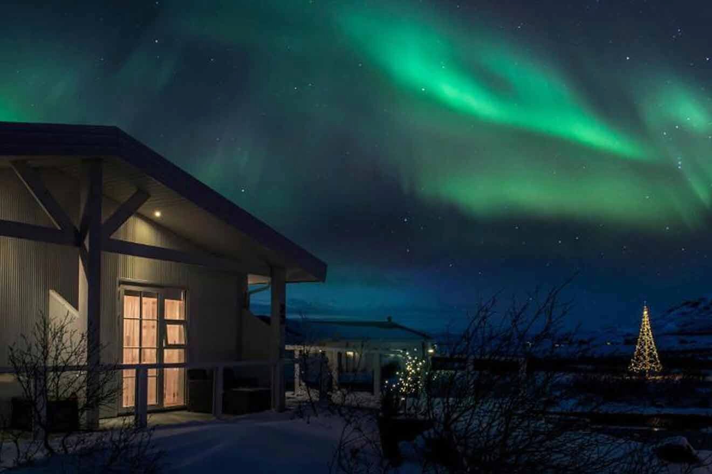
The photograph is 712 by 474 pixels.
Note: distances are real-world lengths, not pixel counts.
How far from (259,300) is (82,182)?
45.0 m

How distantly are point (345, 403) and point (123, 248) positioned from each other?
16.7 ft

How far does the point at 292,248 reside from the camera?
48.8 feet

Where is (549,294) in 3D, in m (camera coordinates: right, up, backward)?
(1.55, -0.46, -7.02)

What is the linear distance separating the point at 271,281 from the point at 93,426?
15.8 feet

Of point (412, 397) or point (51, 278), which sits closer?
point (412, 397)

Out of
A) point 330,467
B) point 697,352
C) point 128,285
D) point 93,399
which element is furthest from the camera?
point 697,352

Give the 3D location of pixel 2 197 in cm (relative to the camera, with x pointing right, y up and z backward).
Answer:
(-479, 53, -1184)

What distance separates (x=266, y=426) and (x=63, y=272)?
412 cm

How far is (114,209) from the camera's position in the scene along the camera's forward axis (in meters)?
13.7

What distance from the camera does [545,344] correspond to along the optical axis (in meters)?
7.33

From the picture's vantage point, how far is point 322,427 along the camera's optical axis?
10930 millimetres

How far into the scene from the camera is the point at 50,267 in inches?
491

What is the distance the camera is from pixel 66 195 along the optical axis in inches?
504

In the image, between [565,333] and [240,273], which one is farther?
[240,273]

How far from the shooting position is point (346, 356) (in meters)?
24.0

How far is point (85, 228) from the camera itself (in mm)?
11594

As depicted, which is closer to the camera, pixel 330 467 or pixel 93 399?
pixel 330 467

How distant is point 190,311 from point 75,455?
22.2ft

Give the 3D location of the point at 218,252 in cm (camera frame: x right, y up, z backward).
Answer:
(-245, -28, -1551)

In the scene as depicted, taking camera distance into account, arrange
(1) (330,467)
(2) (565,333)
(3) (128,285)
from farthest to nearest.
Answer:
(3) (128,285) → (1) (330,467) → (2) (565,333)

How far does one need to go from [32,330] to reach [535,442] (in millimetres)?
7648

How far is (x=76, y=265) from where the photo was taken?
42.2 ft
